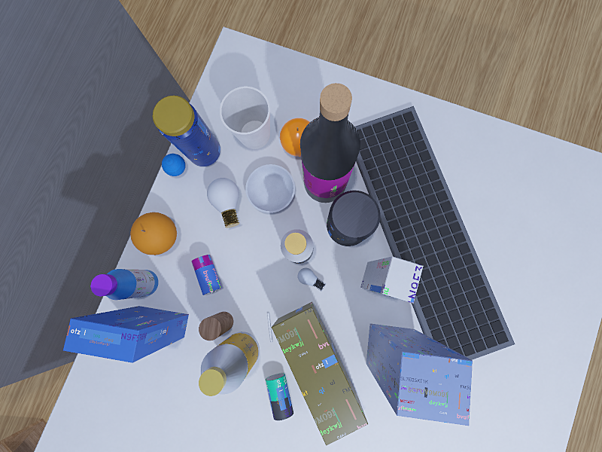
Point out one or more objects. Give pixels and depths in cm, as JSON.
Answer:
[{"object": "battery", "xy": [279, 396], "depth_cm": 54.9}, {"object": "box", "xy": [319, 374], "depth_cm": 48.7}, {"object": "bottle", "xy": [228, 364], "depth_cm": 44.6}]

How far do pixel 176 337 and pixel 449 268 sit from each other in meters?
0.458

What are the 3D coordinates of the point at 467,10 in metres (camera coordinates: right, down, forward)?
(0.770, -0.996, 1.624)

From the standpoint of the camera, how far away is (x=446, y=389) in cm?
36.9

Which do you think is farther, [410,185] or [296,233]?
[410,185]

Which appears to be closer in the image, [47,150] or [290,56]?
[290,56]

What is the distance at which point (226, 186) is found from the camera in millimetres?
579

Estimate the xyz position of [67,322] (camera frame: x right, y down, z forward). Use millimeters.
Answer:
(-646, 268, 973)

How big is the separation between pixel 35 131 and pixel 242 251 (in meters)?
0.464

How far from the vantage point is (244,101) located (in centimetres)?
58.4

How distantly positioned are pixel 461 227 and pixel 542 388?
0.287 meters

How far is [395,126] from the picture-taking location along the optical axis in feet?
2.039

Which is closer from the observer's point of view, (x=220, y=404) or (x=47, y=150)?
(x=220, y=404)

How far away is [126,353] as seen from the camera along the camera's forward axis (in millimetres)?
427

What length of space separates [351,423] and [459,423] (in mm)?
161

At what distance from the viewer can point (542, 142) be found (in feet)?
2.042

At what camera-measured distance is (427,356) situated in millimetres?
374

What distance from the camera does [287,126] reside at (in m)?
0.586
